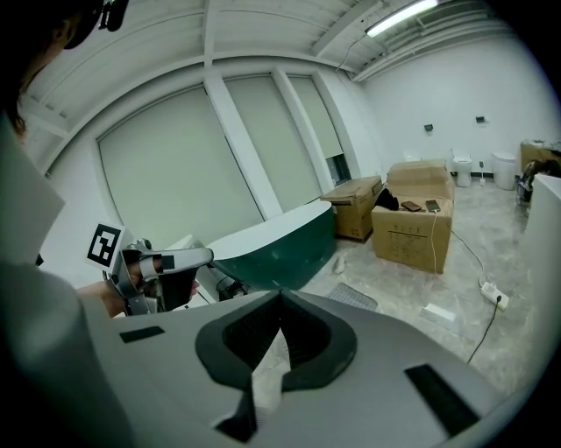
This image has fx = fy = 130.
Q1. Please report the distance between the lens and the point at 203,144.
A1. 122.3 centimeters

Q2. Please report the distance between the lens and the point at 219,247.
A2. 117.8 centimeters

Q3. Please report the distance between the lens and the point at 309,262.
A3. 108.4 centimeters

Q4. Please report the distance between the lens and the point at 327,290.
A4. 96.2 centimeters

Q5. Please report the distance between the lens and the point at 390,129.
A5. 201.6 centimeters

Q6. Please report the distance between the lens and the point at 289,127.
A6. 158.2 centimeters

